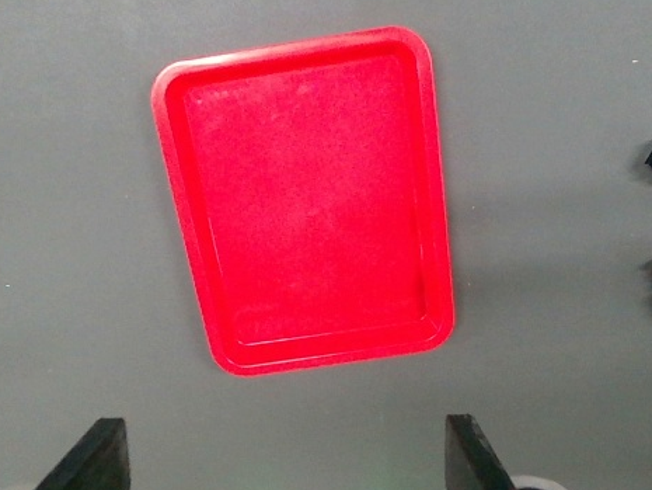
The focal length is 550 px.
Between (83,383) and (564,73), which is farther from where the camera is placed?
(83,383)

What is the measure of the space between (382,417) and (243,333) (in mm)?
193

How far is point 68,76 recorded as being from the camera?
0.52 m

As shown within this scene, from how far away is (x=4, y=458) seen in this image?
2.101 feet

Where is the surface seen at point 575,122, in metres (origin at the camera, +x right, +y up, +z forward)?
(0.253, 0.124, 0.549)

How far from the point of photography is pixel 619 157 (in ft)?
1.84

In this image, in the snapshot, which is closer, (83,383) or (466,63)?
(466,63)

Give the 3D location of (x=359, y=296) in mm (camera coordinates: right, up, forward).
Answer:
(37, -57, 597)

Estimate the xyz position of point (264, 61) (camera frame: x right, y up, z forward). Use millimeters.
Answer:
(-58, 172, 507)

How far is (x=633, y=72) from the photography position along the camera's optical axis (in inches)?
21.12

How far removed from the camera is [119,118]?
533 mm

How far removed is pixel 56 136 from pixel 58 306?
0.18 metres

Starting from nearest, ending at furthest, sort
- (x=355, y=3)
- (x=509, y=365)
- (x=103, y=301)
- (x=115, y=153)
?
(x=355, y=3), (x=115, y=153), (x=103, y=301), (x=509, y=365)

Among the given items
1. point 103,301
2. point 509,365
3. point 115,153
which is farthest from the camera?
point 509,365

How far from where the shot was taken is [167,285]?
585mm

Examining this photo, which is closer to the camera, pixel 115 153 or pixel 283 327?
pixel 115 153

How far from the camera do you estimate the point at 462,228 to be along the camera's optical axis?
1.894ft

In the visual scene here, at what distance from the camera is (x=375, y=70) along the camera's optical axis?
528 mm

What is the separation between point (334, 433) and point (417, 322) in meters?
0.17

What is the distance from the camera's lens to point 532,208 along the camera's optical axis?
574 mm

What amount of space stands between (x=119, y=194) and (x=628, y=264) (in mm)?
551

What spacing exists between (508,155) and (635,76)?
0.14 m

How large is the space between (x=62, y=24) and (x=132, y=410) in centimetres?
41.8
